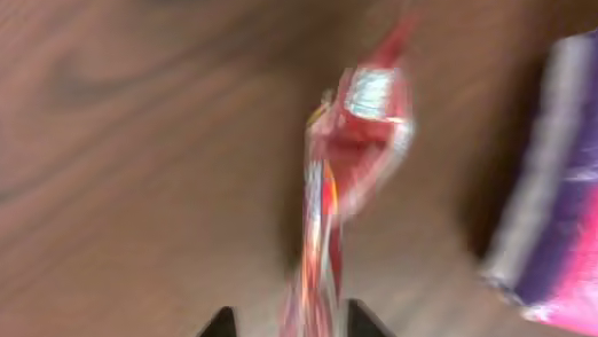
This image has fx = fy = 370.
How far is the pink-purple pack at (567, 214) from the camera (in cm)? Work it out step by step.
Real size ≈ 13.3 cm
Endpoints: (567, 38), (567, 328)
Size in the image = 328 - 38 = 290 px
Distance from the camera = focal length * real size / size in the image = 370 * 13.3 / 290 = 17.0 cm
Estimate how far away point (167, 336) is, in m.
0.233
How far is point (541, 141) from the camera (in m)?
0.177
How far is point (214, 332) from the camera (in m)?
0.076
